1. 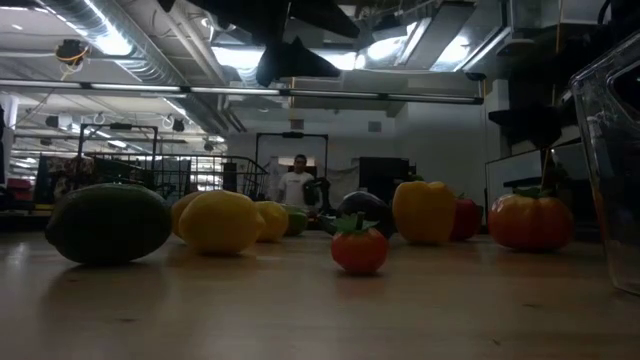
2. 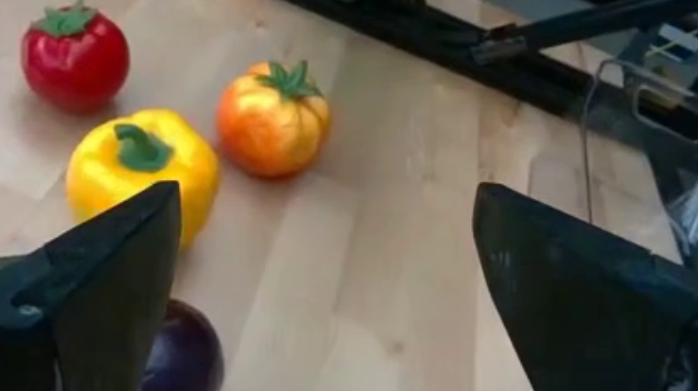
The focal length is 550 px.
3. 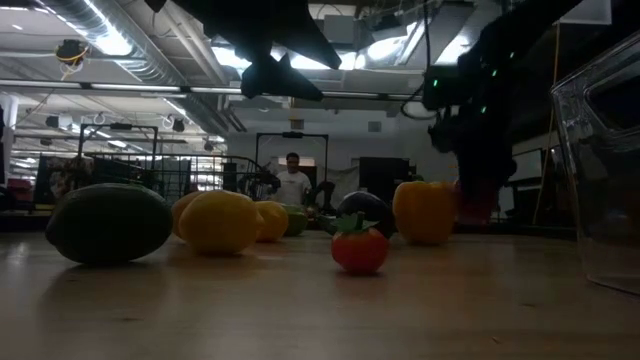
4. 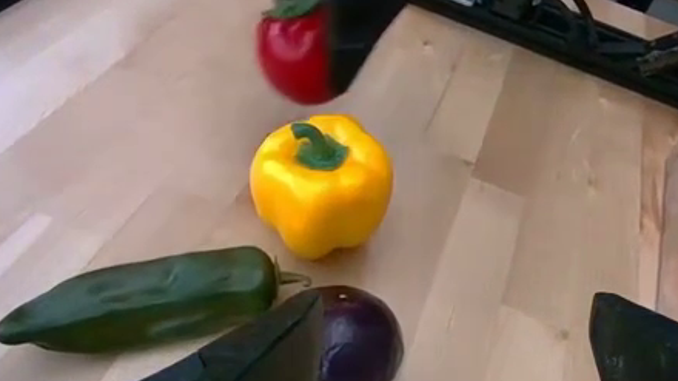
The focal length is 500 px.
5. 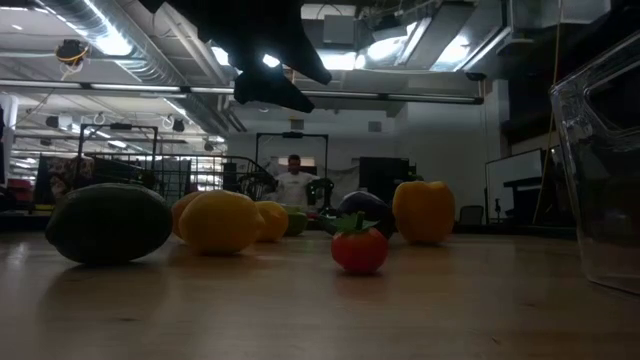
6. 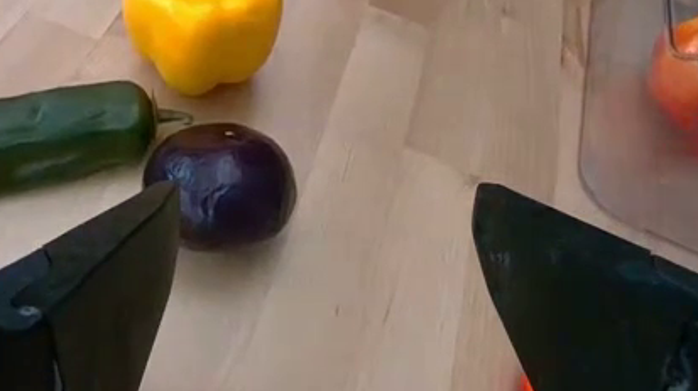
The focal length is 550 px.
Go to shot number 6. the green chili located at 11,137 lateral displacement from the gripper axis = 130 mm left.
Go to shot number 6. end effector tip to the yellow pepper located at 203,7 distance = 163 mm.
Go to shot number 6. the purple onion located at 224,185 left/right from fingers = 33 mm left.
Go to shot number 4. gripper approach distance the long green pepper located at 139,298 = 120 mm.
